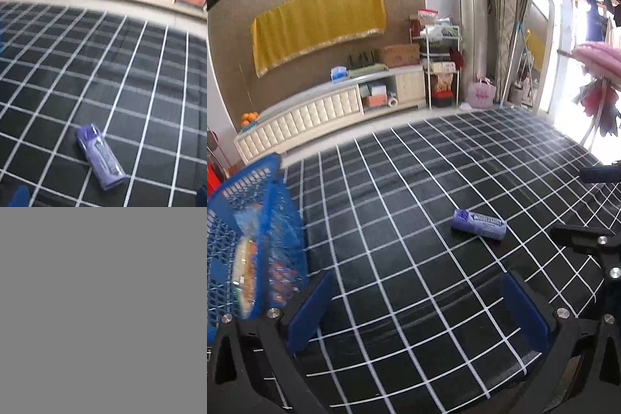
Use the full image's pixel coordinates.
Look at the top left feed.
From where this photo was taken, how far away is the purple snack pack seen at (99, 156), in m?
0.254 m
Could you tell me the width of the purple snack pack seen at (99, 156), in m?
0.033 m
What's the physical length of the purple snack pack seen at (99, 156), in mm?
86 mm
